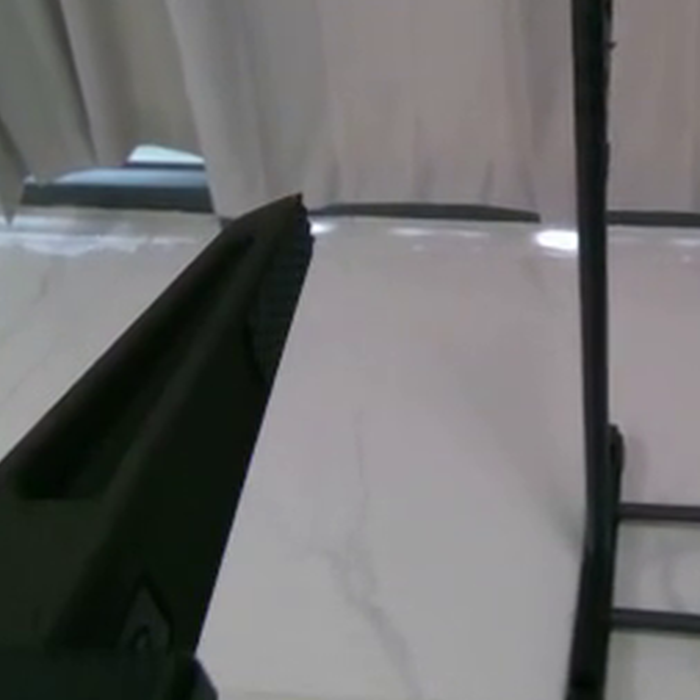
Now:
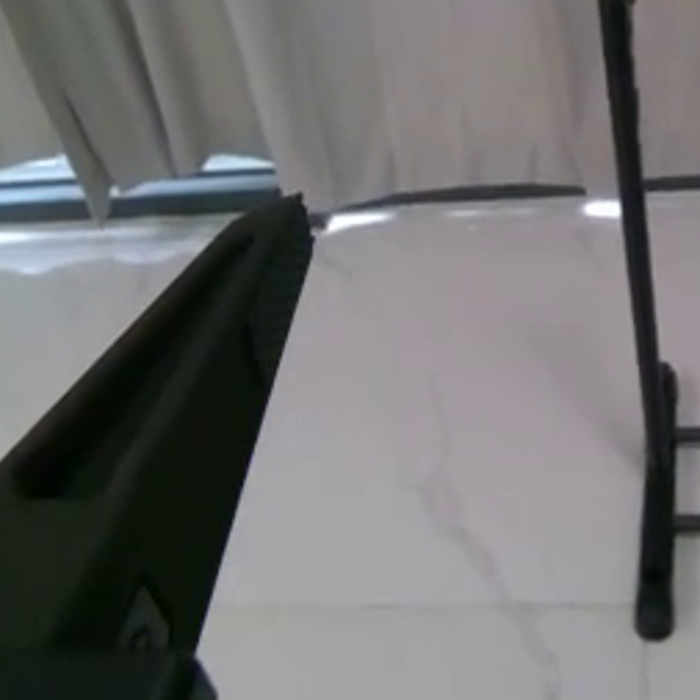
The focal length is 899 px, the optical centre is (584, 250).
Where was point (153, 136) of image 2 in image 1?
[74, 122]
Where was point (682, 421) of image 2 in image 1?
[626, 495]
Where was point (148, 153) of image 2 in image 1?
[67, 139]
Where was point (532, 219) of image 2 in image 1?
[481, 245]
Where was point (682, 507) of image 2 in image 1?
[620, 599]
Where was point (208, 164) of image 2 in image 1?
[134, 155]
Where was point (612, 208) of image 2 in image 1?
[568, 239]
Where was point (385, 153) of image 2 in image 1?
[328, 159]
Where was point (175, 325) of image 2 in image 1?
on the gripper
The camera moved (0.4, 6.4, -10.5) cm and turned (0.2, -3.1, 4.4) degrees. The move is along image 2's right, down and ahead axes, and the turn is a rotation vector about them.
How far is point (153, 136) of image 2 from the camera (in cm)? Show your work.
Match in image 1: (74, 122)
Lens distortion: too large to triangulate
Estimated depth ~ 168.0 cm
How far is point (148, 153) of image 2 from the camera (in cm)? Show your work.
Match in image 1: (67, 139)
Lens distortion: too large to triangulate
Estimated depth ~ 170.1 cm
